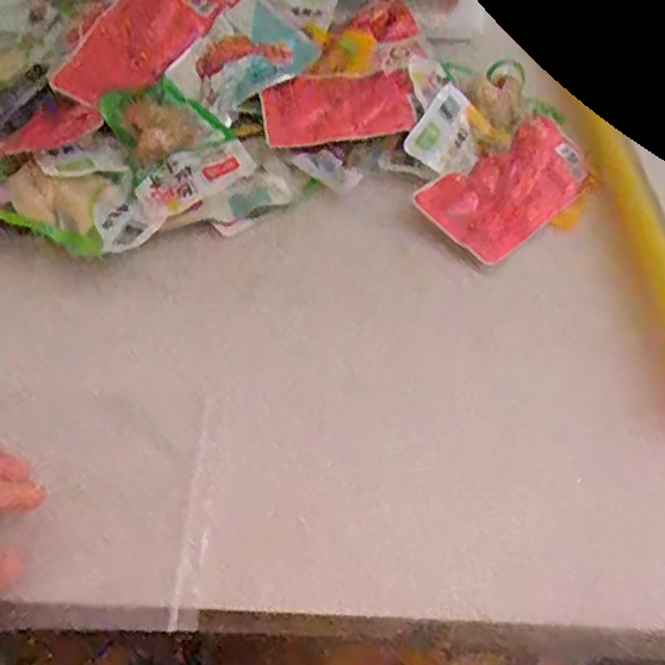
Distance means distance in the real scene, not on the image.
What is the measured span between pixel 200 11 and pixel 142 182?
0.165m

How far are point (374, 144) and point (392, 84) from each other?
0.059 m

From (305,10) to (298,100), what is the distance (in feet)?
0.289

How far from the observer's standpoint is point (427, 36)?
2.030ft

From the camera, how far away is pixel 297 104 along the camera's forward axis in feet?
1.749

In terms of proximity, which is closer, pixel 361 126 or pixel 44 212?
pixel 44 212

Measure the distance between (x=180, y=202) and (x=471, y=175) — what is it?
20.8 centimetres

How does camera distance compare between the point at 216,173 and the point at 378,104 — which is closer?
the point at 216,173

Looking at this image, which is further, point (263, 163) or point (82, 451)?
point (263, 163)

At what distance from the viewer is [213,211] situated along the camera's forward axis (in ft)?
1.587

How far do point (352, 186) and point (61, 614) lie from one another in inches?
12.90

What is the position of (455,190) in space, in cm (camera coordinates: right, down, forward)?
(8.9, -10.2, 50.3)

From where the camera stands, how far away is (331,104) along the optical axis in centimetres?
53.7

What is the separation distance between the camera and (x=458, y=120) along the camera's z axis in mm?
532

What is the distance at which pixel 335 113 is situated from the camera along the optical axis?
535mm

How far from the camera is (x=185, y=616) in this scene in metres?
0.330

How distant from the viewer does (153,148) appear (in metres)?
0.492

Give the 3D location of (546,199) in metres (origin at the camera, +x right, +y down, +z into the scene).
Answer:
(0.152, -0.095, 0.499)

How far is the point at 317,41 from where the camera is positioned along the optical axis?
1.841ft

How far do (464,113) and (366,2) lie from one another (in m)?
0.161

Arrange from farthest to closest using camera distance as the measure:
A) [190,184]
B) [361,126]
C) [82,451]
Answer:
[361,126] → [190,184] → [82,451]

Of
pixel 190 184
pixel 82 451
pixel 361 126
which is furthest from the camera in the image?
pixel 361 126

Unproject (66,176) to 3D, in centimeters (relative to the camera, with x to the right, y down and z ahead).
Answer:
(-18.7, -10.9, 49.1)
